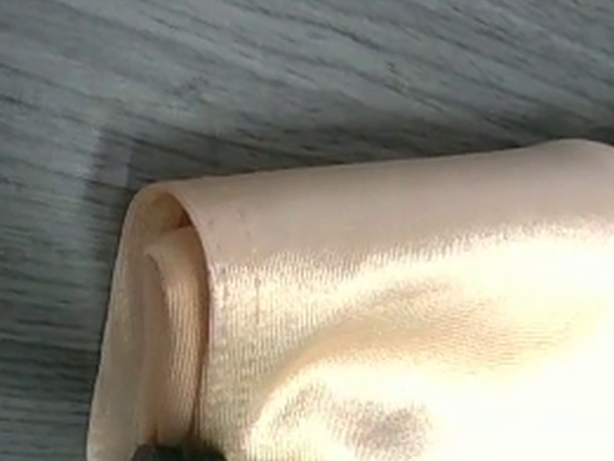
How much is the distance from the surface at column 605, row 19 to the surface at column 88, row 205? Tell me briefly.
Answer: Around 3.6 inches, point to point.
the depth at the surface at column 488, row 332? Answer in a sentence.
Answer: It's about 5.9 inches away.
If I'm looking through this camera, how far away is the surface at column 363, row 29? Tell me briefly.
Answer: Roughly 5.4 inches.
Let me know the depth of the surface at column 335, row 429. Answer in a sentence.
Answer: It's roughly 5.8 inches from the lens.
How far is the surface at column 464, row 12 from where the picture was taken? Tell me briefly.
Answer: 5.7 inches from the camera.
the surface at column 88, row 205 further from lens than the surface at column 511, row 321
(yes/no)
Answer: no
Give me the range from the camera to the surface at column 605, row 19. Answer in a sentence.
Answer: The camera is 6.4 inches from the surface at column 605, row 19.
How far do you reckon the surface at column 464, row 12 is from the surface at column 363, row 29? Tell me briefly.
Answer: About 0.7 inches apart.
